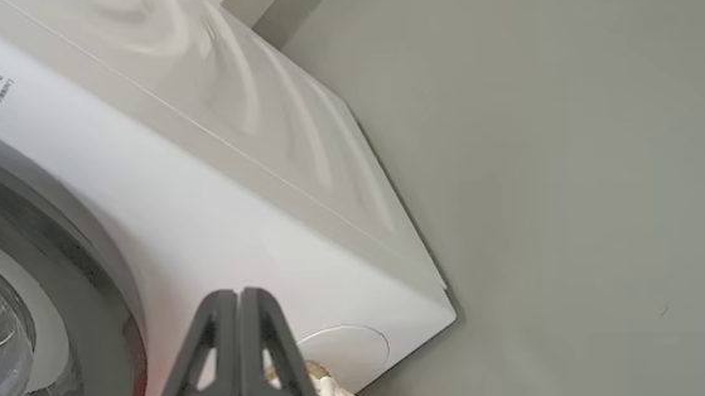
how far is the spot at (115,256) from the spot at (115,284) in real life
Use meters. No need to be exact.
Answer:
0.02 meters
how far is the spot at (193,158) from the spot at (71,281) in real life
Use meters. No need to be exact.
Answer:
0.13 meters
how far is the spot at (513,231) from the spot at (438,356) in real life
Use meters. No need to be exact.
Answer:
0.14 meters
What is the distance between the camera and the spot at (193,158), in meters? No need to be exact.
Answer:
0.43 meters
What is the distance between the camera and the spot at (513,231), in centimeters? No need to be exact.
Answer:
65 centimeters
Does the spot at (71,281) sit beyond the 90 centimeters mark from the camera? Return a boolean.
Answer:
false
